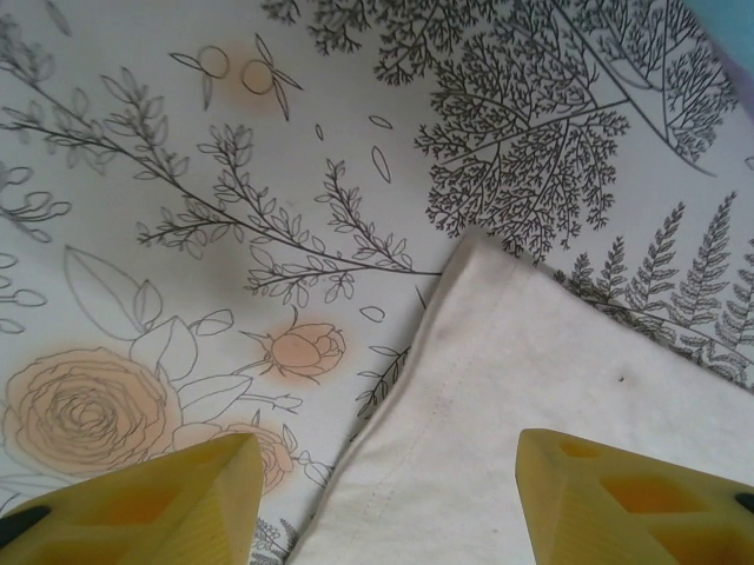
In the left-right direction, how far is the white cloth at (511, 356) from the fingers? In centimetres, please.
right: 3.8 centimetres

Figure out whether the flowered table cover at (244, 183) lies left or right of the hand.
left

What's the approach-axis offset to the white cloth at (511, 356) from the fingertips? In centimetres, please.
4.6 centimetres

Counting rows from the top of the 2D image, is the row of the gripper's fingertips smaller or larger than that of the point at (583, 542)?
smaller

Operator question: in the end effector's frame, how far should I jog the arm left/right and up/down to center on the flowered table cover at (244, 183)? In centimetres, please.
left: 3.3 centimetres; up: 4.7 centimetres

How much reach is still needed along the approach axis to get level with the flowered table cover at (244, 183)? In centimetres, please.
3.5 centimetres

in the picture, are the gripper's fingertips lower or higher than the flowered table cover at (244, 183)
lower

